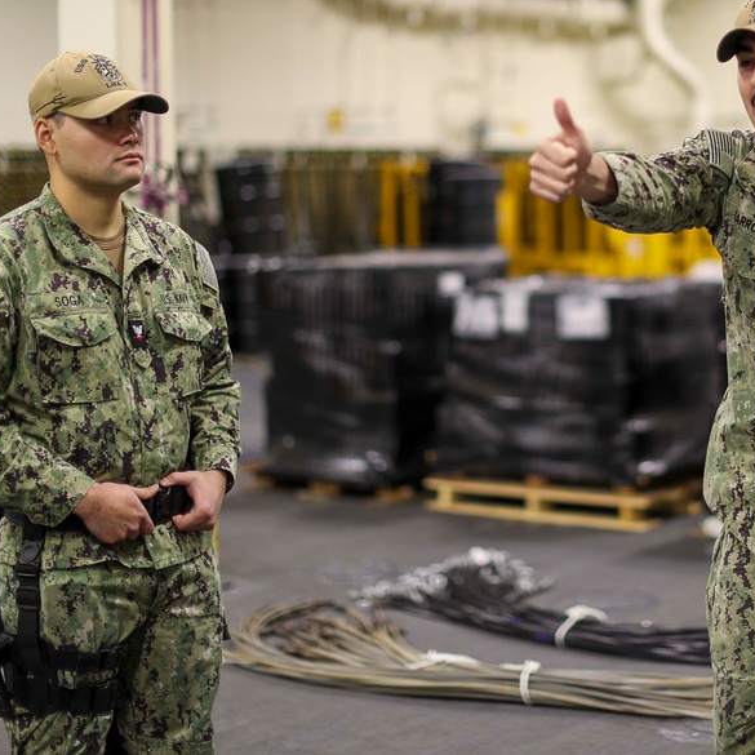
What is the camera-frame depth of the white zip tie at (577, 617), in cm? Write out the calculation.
Edges: (554, 642), (604, 611)
True size parallel to the image plane ≈ 26.0 cm
Apparent size = sqrt((604 - 554)^2 + (642 - 611)^2) = 59 px
Focal length ≈ 1450 px
Depth = focal length * true size / apparent size = 1450 * 26.0 / 59 = 639.0 cm
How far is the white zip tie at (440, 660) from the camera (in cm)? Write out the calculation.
Edges: (408, 665), (483, 664)
True size parallel to the image plane ≈ 30.5 cm
Apparent size = sqrt((483 - 408)^2 + (665 - 664)^2) = 75 px
Depth = focal length * true size / apparent size = 1450 * 30.5 / 75 = 589.7 cm
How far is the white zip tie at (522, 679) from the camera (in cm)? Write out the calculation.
Edges: (528, 659), (527, 705)
True size parallel to the image plane ≈ 17.6 cm
Apparent size = sqrt((528 - 527)^2 + (705 - 659)^2) = 46 px
Depth = focal length * true size / apparent size = 1450 * 17.6 / 46 = 554.8 cm
